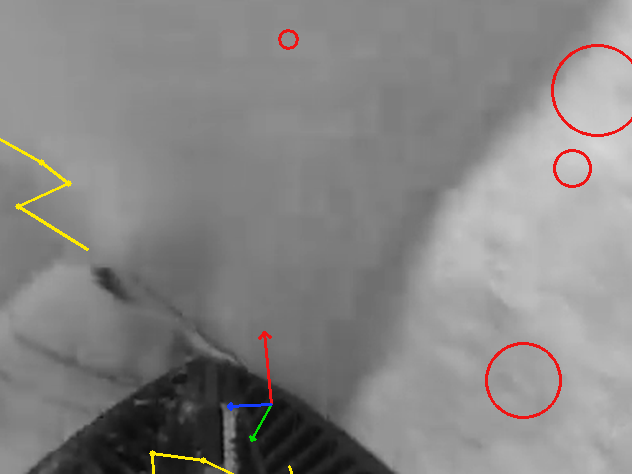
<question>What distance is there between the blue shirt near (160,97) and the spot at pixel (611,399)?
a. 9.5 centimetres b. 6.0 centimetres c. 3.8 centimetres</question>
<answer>a. 9.5 centimetres</answer>
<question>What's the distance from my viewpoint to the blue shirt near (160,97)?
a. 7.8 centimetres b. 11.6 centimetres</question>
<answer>b. 11.6 centimetres</answer>
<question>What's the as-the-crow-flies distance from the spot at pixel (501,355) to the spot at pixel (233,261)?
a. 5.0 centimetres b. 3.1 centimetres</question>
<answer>a. 5.0 centimetres</answer>
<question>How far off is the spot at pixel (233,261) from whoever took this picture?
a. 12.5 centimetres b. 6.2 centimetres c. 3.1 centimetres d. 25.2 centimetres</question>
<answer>a. 12.5 centimetres</answer>
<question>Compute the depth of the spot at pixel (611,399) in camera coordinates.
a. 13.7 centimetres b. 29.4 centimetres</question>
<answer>a. 13.7 centimetres</answer>
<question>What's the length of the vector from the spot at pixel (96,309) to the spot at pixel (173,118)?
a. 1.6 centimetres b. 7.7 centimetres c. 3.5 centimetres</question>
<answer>c. 3.5 centimetres</answer>
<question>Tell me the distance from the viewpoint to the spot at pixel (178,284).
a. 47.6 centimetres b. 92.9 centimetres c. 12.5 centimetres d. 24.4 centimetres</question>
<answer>c. 12.5 centimetres</answer>
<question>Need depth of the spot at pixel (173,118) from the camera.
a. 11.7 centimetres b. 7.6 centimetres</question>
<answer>a. 11.7 centimetres</answer>
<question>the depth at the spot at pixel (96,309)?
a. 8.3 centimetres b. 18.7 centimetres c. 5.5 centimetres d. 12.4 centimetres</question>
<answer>d. 12.4 centimetres</answer>
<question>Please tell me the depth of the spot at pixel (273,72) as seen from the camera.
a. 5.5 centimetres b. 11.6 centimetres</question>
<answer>b. 11.6 centimetres</answer>
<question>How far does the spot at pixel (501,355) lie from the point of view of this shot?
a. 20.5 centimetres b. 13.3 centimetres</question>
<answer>b. 13.3 centimetres</answer>
